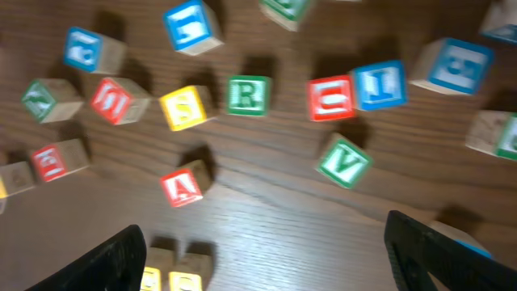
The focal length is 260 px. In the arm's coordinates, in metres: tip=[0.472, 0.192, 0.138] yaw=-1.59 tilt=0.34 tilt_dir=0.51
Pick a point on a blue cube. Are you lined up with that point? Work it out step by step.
Blue cube: pixel (380, 78)
Where the gripper would land: (284, 162)
Error right in the image ~ 0.067 m
Error up in the image ~ 0.069 m
Image right, in the arm's axes = (cos(yaw), sin(yaw)) = (cos(-1.59), sin(-1.59)) = (-0.019, -1.000)
Image up, in the arm's axes = (-sin(yaw), cos(yaw)) = (1.000, -0.019)
Move = error right * image right + error up * image up = 0.067 * (-0.019, -1.000) + 0.069 * (1.000, -0.019) = (0.068, -0.068) m
Goal = tip + move = (0.472, 0.192) + (0.068, -0.068) = (0.540, 0.124) m
Length of the move = sqrt(0.068**2 + (-0.068)**2) = 0.096 m
Lined up (within 0.02 m)? 0.096 >= 0.02, so no
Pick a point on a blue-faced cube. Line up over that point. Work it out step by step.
Blue-faced cube: pixel (94, 52)
Where the gripper would land: (284, 162)
Error right in the image ~ -0.156 m
Error up in the image ~ 0.092 m
Image right, in the arm's axes = (cos(yaw), sin(yaw)) = (cos(-1.59), sin(-1.59)) = (-0.019, -1.000)
Image up, in the arm's axes = (-sin(yaw), cos(yaw)) = (1.000, -0.019)
Move = error right * image right + error up * image up = -0.156 * (-0.019, -1.000) + 0.092 * (1.000, -0.019) = (0.095, 0.154) m
Goal = tip + move = (0.472, 0.192) + (0.095, 0.154) = (0.567, 0.346) m
Length of the move = sqrt(0.095**2 + 0.154**2) = 0.181 m
Lined up before the move (within 0.02 m)? 0.181 >= 0.02, so no
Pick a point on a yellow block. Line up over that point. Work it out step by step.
Yellow block: pixel (182, 104)
Where the gripper would land: (284, 162)
Error right in the image ~ -0.081 m
Error up in the image ~ 0.050 m
Image right, in the arm's axes = (cos(yaw), sin(yaw)) = (cos(-1.59), sin(-1.59)) = (-0.019, -1.000)
Image up, in the arm's axes = (-sin(yaw), cos(yaw)) = (1.000, -0.019)
Move = error right * image right + error up * image up = -0.081 * (-0.019, -1.000) + 0.050 * (1.000, -0.019) = (0.052, 0.080) m
Goal = tip + move = (0.472, 0.192) + (0.052, 0.080) = (0.524, 0.272) m
Length of the move = sqrt(0.052**2 + 0.080**2) = 0.095 m
Lined up before the move (within 0.02 m)? 0.095 >= 0.02, so no
